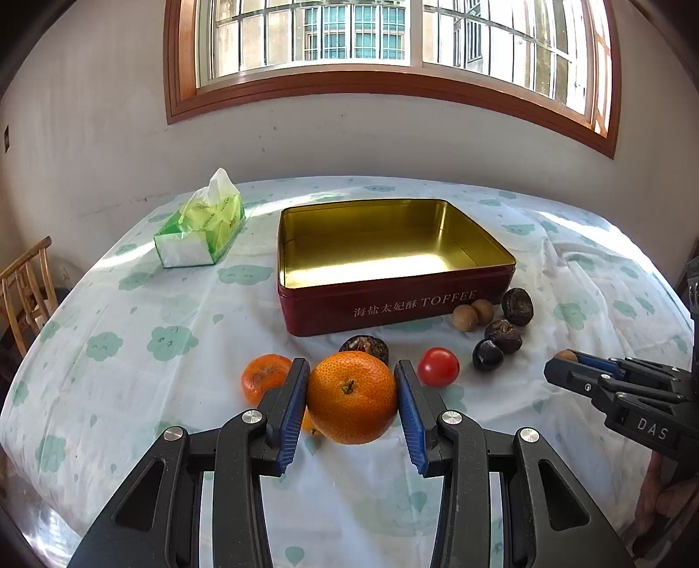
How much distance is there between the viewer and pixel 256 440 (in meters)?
0.070

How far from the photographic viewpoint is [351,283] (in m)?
0.206

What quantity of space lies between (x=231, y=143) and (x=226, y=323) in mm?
670

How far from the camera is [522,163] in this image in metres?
0.628

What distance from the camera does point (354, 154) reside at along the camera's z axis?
0.673m

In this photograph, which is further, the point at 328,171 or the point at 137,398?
the point at 328,171

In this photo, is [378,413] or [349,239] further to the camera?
[349,239]

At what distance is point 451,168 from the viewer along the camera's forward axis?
2.210 feet

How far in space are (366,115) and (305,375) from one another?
71.3 cm

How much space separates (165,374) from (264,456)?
0.621 ft

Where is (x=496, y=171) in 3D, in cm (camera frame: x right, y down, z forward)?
(43.7, -37.4, 66.1)

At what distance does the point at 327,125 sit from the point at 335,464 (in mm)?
742

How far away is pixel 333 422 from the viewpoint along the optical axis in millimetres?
96

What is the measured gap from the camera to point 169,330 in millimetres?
229

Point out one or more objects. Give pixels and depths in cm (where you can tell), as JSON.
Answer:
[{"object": "empty red TOFFEE tin", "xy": [393, 302], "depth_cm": 22.8}, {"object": "green tissue pack", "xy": [201, 227], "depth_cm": 29.6}, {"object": "wooden chair", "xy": [26, 289]}]

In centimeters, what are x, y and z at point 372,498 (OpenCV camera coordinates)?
(1.3, 12.3, 12.9)

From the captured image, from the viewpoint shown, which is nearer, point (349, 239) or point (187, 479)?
point (187, 479)

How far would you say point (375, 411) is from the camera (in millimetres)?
96
